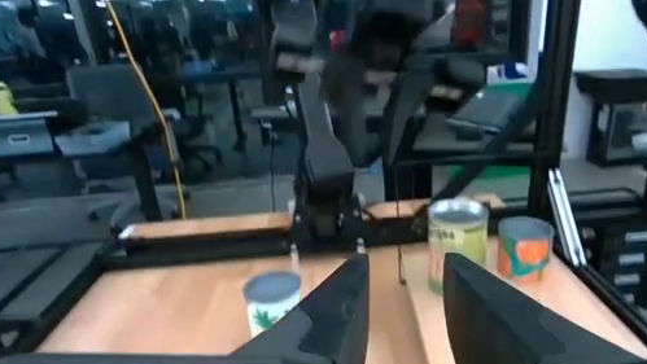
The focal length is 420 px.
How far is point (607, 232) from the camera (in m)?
0.717
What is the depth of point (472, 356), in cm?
8.3
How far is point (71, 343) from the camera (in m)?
0.519
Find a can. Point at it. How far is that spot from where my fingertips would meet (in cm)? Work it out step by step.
Where the fingertips would meet: at (404, 269), depth ≈ 11.0 cm
Can: at (458, 215), depth ≈ 47.3 cm
Ahead = object depth - fingertip depth = 47.3 - 11.0 = 36.3 cm
Right of the fingertips ≈ 9.4 cm
Down from the fingertips ≈ 0.4 cm
Straight-line distance = √(ahead² + right² + down²) = √(36.3² + 9.4² + 0.4²) = 37.5 cm
